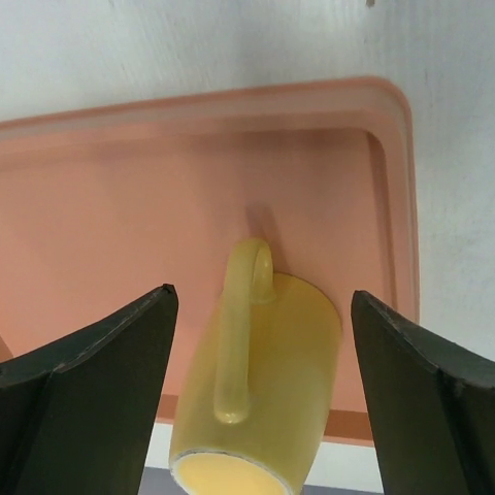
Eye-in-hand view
Along the viewing direction, how far away is the pink tray located at (78, 210) (cm)? Answer: 24.8 centimeters
How far away from the viewer does the yellow cup located at (253, 406) sit (cm)? Answer: 17.2 centimeters
The pink tray located at (78, 210), relative to the gripper: left side or right side? Answer: left
How much lateral travel brings the tool tip in line with the yellow cup located at (253, 406) (cm)? Answer: left 0.4 centimeters
